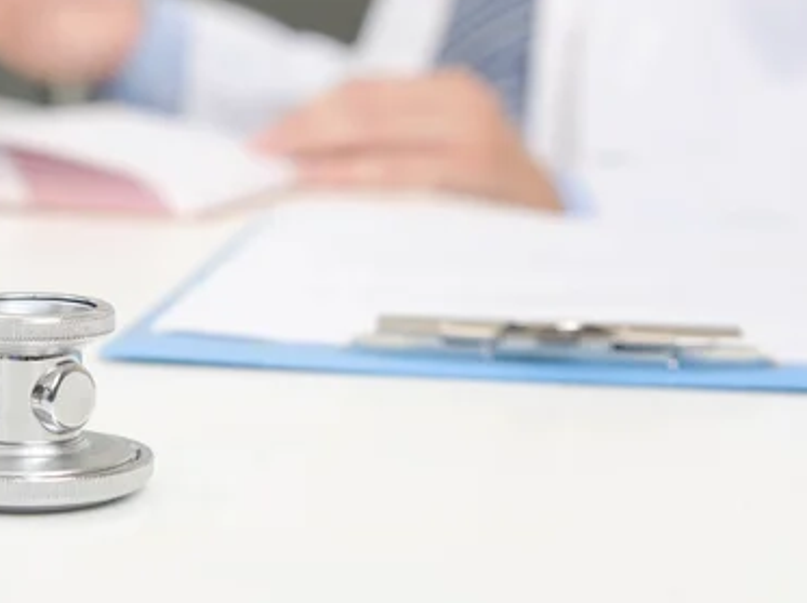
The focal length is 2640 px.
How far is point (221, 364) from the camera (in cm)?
61.1
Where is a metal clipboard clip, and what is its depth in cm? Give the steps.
Location: (565, 342)
Edges: (358, 338), (773, 364)
Span in the image = sqrt((773 - 358)^2 + (364 - 338)^2) = 416 px
Actual span: about 9.6 cm
Depth = focal length * actual span / span in the image = 2640 * 9.6 / 416 = 60.9 cm
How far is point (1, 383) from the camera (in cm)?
52.4
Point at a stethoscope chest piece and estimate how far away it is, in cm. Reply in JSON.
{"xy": [18, 407], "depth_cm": 52.4}
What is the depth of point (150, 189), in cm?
82.1
